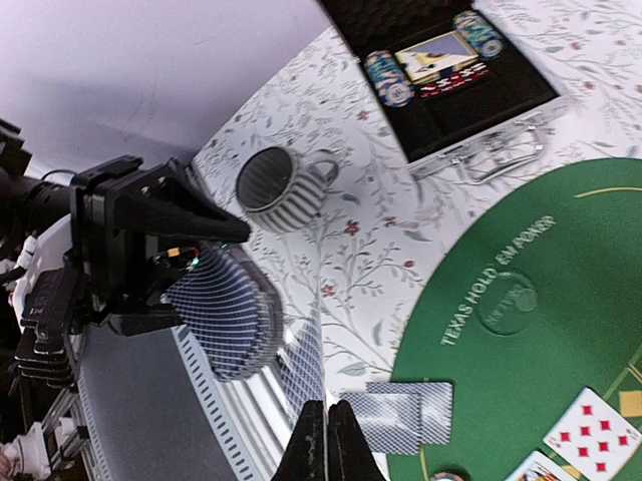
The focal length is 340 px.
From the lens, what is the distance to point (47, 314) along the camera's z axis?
0.101 metres

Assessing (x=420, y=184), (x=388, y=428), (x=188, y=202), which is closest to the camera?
(x=188, y=202)

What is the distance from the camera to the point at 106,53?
17.03 inches

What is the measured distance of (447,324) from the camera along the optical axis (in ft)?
1.005

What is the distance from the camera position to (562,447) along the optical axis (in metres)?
0.212

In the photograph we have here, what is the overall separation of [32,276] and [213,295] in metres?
0.094

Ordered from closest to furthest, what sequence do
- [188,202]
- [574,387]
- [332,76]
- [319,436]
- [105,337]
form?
[319,436]
[188,202]
[574,387]
[332,76]
[105,337]

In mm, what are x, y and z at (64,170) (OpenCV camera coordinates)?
(-480, -126, 502)

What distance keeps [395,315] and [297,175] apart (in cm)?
17.7

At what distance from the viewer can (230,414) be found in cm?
38.3

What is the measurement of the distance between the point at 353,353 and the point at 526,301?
18.0cm

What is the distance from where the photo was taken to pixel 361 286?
36.3 cm

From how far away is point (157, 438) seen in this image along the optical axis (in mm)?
427

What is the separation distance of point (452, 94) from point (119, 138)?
57.4 cm

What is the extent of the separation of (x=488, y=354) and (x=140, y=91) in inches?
25.54

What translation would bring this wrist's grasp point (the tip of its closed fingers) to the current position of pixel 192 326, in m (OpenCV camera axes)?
(-0.073, -0.004, 0.082)

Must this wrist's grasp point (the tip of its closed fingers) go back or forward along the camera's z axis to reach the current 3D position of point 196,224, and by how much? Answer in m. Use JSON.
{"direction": "forward", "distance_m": 0.076}

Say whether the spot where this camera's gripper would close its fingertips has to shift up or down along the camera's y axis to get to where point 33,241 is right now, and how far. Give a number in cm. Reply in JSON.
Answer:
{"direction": "up", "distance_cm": 5.1}

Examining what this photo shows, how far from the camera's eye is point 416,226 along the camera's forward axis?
35.6cm

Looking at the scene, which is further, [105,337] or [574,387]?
[105,337]

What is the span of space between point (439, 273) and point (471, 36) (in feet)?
0.992

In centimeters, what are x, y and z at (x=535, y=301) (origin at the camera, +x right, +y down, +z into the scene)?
(19.5, 5.8, 27.0)

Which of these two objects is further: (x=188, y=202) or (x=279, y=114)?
(x=279, y=114)

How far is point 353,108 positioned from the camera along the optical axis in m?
0.452

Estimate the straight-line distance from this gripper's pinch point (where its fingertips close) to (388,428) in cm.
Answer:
24.7

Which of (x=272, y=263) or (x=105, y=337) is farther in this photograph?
(x=105, y=337)

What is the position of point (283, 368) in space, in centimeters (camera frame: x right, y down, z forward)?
(-4.5, 14.9, 37.3)
